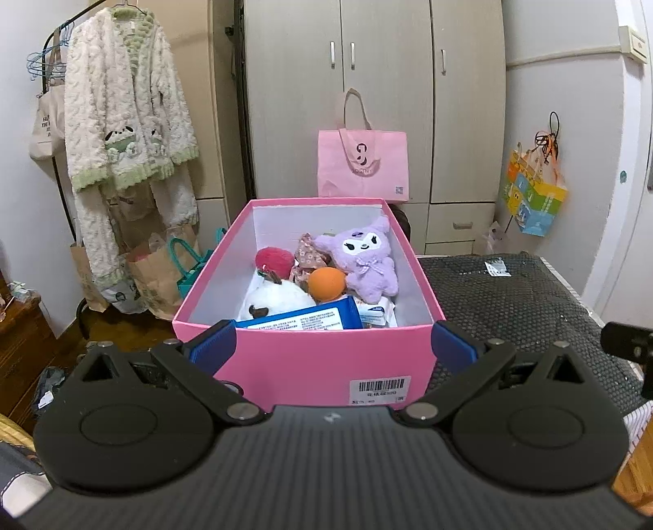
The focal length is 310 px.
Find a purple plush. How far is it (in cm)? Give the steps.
Location: (359, 251)
Opposite edges: (350, 229), (375, 304)
Size in the image = √((375 − 350)² + (304 − 229)²) = 79 px
Real size ≈ 10.0 cm
Distance = focal length × real size / size in the image = 310 × 10.0 / 79 = 39.2 cm
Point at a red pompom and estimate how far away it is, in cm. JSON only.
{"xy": [270, 258], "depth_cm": 43.4}
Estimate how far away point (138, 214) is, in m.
1.21
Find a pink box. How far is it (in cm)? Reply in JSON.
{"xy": [318, 369], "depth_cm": 21.5}
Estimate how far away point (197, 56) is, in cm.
96.1
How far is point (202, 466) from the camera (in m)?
0.04
